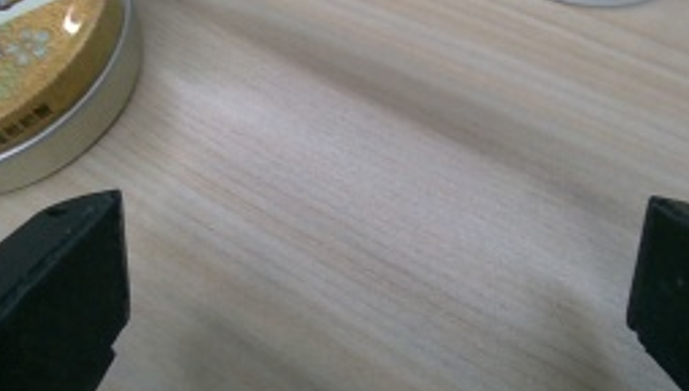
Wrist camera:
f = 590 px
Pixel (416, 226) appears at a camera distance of 4.7 in.
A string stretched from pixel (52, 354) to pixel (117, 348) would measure 1.7 in.
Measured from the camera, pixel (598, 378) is 4.2 in away.
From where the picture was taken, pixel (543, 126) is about 5.1 in away.
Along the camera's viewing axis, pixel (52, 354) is 2.6 in out.
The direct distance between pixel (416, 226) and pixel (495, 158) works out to 0.9 in.
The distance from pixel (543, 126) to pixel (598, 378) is 2.0 in.
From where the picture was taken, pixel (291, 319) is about 4.4 in away.
